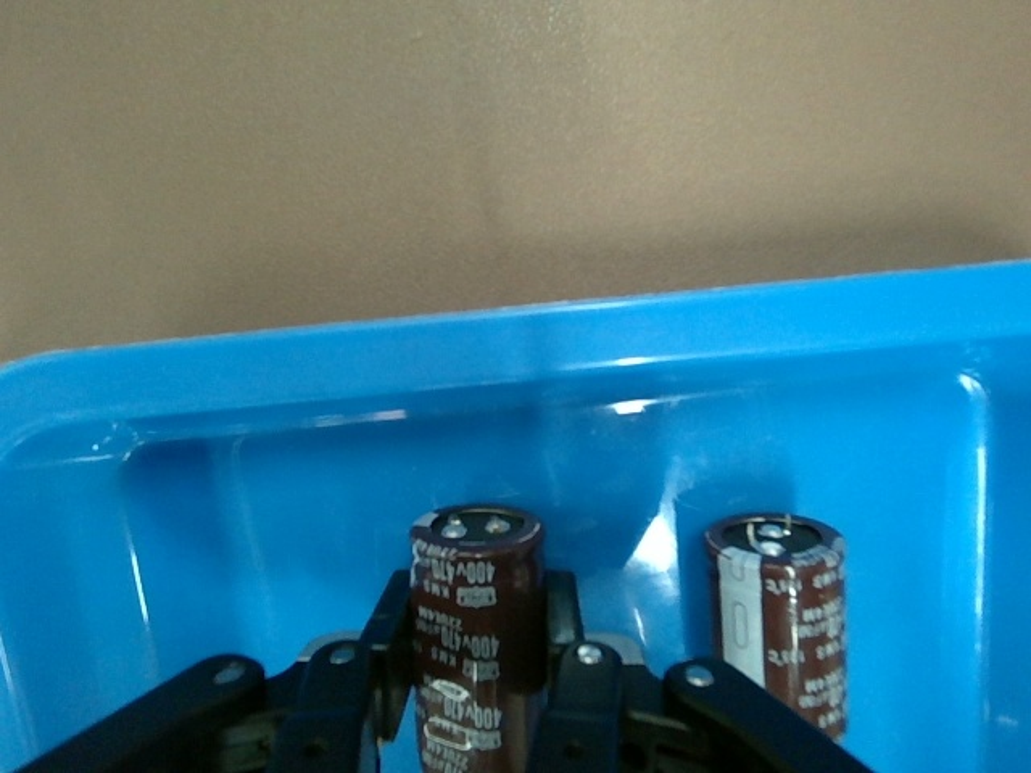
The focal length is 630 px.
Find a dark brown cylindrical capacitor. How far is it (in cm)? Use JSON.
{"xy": [778, 564], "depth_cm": 12.8}
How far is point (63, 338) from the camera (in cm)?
15.0
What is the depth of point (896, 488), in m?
0.155
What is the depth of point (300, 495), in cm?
15.4
